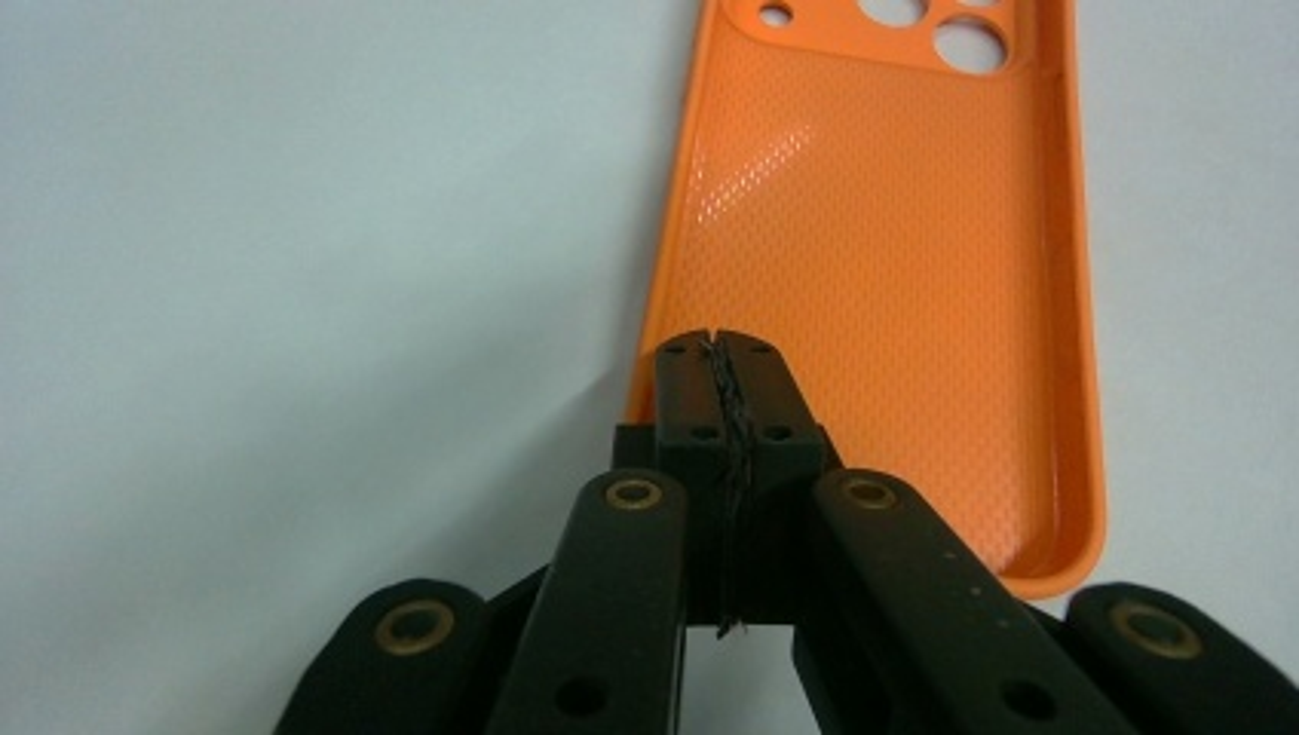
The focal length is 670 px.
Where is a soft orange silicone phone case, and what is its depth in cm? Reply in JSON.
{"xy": [877, 237], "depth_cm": 12.6}
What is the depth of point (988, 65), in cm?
14.6
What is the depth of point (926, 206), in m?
0.129
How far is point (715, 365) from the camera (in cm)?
8.9
